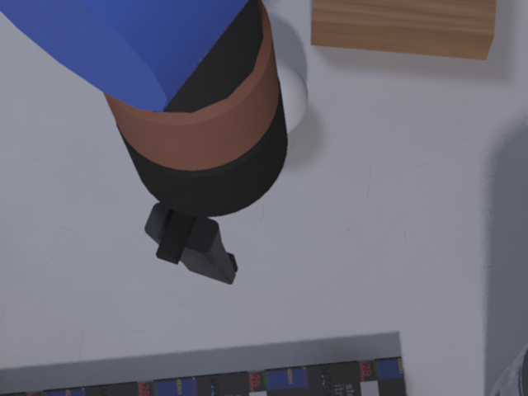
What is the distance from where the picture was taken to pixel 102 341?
28.33 inches

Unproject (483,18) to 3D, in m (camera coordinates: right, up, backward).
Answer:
(0.116, 0.095, -0.734)

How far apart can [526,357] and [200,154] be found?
0.678ft

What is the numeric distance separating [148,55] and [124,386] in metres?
0.378

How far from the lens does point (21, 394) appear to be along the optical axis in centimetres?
69.6

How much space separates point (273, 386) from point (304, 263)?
0.071 metres

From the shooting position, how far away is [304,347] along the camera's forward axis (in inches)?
28.22

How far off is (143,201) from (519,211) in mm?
200

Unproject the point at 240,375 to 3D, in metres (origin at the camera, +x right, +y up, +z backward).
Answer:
(-0.012, -0.089, -0.697)

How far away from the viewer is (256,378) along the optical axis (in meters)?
0.696

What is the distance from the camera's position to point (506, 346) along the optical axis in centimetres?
71.5

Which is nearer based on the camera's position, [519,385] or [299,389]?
[519,385]

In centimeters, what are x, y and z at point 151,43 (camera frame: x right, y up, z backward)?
(-2.8, 3.8, -34.4)

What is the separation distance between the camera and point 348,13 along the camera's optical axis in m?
0.737

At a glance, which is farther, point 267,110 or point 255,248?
point 255,248

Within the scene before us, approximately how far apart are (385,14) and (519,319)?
175 mm

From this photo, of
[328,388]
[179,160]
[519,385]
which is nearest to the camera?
[179,160]

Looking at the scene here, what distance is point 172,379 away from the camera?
2.287 feet

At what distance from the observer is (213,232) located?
52.6cm

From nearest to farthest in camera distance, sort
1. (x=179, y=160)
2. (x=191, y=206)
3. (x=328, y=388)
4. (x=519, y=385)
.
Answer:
(x=179, y=160) → (x=191, y=206) → (x=519, y=385) → (x=328, y=388)

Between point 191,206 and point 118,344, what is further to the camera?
point 118,344

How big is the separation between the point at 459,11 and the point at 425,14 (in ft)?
0.059

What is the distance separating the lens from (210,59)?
0.404m
